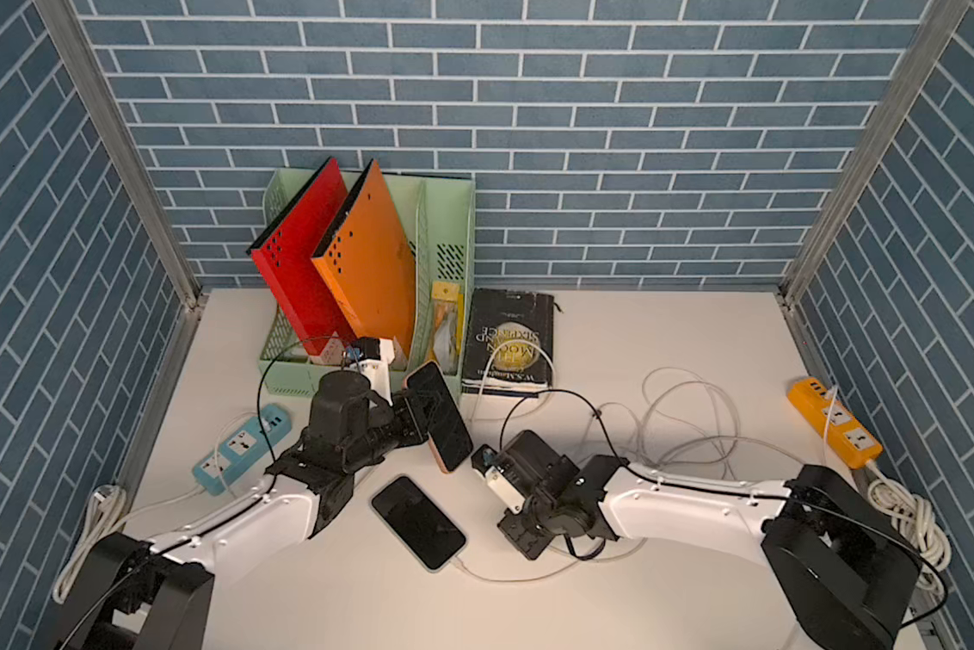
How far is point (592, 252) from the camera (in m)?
1.208
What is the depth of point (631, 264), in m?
1.232
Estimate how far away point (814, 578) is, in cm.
46.5
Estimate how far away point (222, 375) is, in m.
1.104
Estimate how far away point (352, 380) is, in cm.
70.3
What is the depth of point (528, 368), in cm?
108.1
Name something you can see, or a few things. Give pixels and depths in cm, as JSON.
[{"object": "phone with blue case", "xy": [432, 536], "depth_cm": 91.1}, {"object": "orange folder", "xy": [359, 254], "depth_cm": 88.6}, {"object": "black book", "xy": [509, 353], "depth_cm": 110.2}, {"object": "yellow item in organizer", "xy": [447, 301], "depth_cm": 118.8}, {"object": "green plastic file organizer", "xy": [284, 357], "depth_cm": 111.4}, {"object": "red folder", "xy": [283, 255], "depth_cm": 88.7}]
